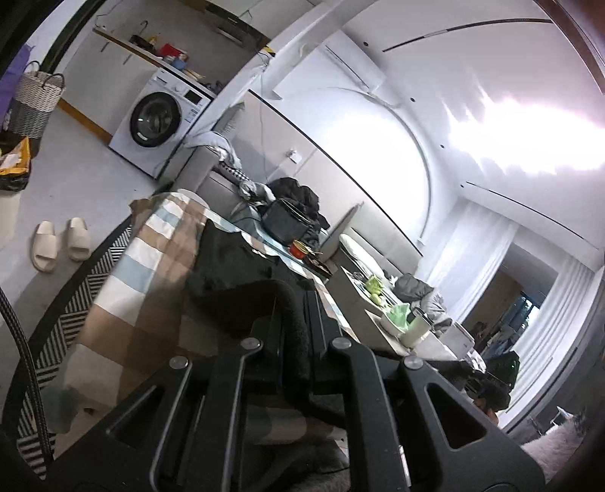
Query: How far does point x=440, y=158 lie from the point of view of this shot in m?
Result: approximately 3.40 metres
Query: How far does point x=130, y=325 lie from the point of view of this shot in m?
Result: approximately 0.24 metres
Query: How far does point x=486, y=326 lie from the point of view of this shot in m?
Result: approximately 3.42 metres
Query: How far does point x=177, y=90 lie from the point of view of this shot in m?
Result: approximately 1.68 metres
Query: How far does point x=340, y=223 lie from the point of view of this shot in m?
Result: approximately 3.56 metres
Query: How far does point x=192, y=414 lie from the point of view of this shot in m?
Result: approximately 0.05 metres
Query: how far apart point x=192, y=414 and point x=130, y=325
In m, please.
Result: approximately 0.28 metres
